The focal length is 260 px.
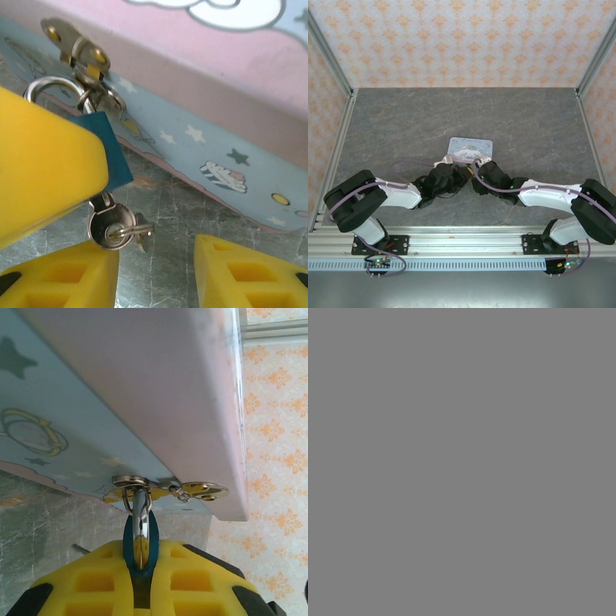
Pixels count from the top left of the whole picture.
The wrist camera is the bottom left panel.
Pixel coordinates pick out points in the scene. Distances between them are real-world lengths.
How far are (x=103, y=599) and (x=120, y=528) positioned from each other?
0.525 ft

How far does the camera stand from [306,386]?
0.65 m

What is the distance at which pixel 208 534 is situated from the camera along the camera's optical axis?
1.934ft

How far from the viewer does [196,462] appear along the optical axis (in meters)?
0.07

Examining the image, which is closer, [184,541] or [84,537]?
[84,537]

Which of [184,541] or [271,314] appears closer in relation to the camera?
[184,541]

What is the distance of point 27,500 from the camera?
0.12 metres

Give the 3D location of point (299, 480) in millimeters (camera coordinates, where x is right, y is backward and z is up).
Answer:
(335, -610, -42)

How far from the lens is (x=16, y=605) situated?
54 mm

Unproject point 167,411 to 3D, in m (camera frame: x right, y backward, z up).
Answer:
(0.002, -0.047, 0.009)

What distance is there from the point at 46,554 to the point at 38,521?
0.02 meters

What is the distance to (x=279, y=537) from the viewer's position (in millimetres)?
597

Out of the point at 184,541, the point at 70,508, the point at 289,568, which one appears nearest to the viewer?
the point at 70,508

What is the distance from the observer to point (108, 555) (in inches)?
3.16

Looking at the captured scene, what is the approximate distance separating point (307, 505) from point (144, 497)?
2.061 feet

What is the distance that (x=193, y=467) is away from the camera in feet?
0.23

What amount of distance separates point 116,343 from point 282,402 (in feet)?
2.36
